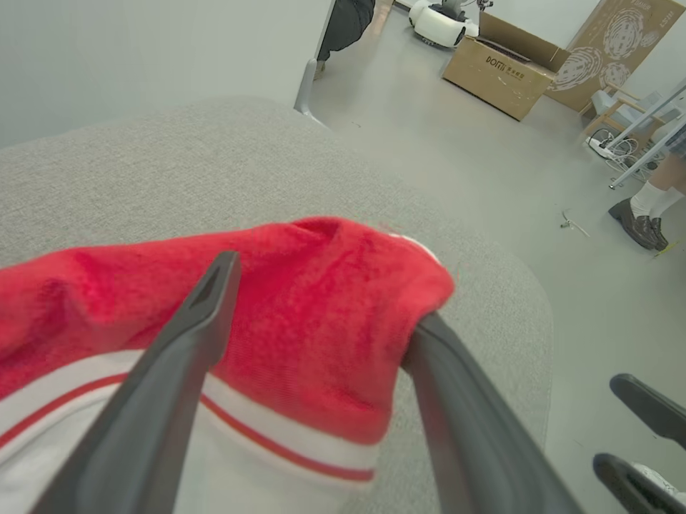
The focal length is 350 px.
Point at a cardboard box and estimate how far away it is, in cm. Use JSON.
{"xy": [622, 31], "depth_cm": 228.5}
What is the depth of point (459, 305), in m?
0.338
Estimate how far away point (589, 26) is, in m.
2.373
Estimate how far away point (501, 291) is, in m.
0.379
